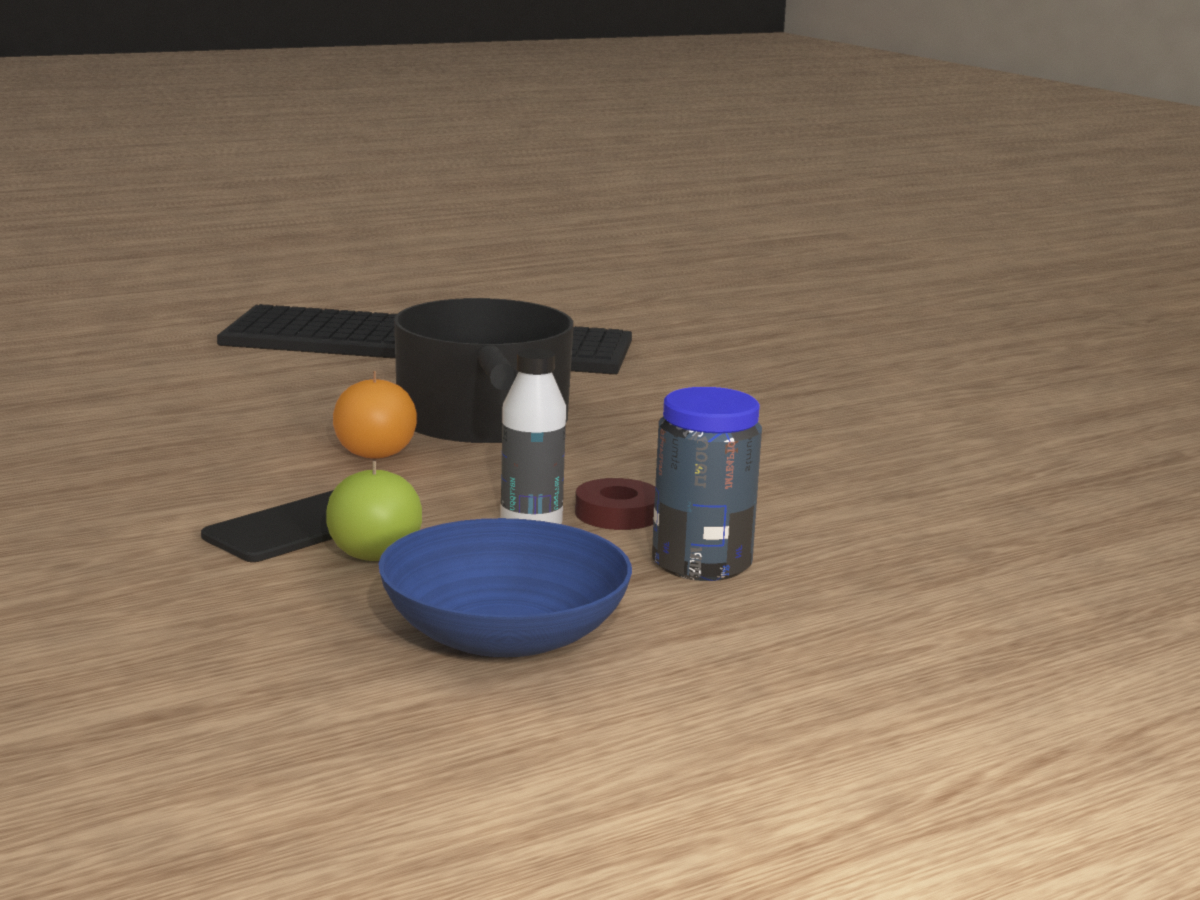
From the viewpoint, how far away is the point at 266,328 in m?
1.92

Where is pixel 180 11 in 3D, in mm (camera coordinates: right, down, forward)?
(-1003, -1049, 4249)

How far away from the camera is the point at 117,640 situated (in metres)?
1.22

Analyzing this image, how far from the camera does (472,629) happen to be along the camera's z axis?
1.17 metres

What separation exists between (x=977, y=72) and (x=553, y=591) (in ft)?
11.47

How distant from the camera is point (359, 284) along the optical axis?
2188 millimetres

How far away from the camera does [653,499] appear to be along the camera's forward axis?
1.47m

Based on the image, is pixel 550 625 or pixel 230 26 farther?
pixel 230 26

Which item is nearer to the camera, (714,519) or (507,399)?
(714,519)

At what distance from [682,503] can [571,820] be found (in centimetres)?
36.7

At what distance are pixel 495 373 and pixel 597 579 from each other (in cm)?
24.0

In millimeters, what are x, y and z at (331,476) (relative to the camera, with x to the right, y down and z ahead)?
(-233, 23, 1543)

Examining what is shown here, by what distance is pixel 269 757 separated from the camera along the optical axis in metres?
1.08

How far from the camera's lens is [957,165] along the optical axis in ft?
10.39

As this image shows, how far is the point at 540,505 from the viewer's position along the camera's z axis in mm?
1433

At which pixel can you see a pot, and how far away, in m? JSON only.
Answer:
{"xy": [457, 369], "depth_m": 1.618}

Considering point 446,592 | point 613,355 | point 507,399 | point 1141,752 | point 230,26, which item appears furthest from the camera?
point 230,26

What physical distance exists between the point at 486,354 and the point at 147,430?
1.109 feet
